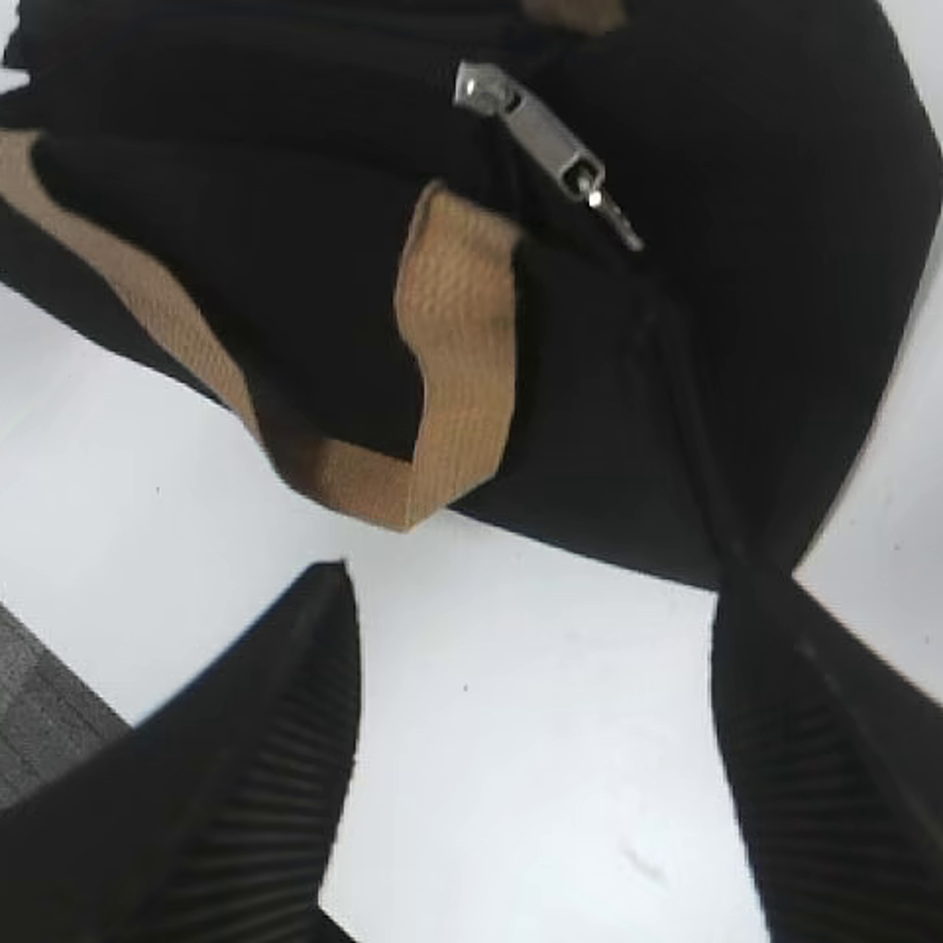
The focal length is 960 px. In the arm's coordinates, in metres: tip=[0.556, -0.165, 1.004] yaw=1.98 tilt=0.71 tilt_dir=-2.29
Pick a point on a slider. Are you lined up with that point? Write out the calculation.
Slider: pixel (519, 122)
Where the gripper would land if it went straight down: (755, 636)
Offset right in the picture ≈ -0.018 m
Offset up in the picture ≈ 0.099 m
Picture right, in the arm's axes = (cos(yaw), sin(yaw)) = (cos(1.98), sin(1.98)) = (-0.398, 0.917)
Picture up, in the arm's axes = (-sin(yaw), cos(yaw)) = (-0.917, -0.398)
Move = offset right × picture right + offset up × picture up = -0.018 × (-0.398, 0.917) + 0.099 × (-0.917, -0.398) = (-0.084, -0.056) m
Goal = tip + move = (0.556, -0.165) + (-0.084, -0.056) = (0.472, -0.221) m
Distance to move = √((-0.084)² + (-0.056)²) = 0.101 m
Lined up (within 0.02 m)? 0.101 ≥ 0.02, so no
